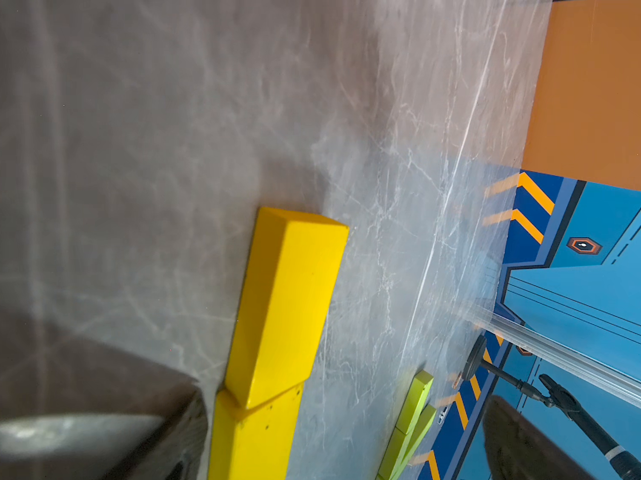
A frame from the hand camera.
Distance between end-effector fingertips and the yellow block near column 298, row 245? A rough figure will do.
approx 5 centimetres
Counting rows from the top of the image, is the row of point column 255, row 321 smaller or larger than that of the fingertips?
smaller
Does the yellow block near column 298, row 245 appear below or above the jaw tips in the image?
above
